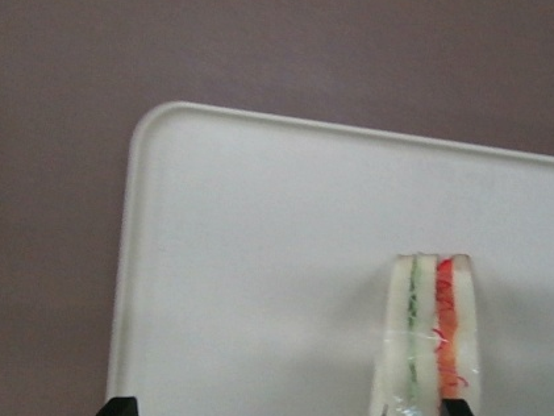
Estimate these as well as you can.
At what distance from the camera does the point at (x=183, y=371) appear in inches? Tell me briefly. Its depth is about 14.1 inches.
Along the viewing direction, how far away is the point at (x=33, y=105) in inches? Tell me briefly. About 14.6 inches.
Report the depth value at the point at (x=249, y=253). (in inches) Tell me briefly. Depth: 13.5 inches.
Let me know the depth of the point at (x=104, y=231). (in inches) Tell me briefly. 14.4 inches from the camera.
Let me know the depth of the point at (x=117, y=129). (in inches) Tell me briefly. Its depth is about 14.1 inches.
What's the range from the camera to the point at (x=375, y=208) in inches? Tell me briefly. The depth is 12.7 inches.
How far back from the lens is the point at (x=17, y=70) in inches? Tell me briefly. Maybe 14.6 inches.
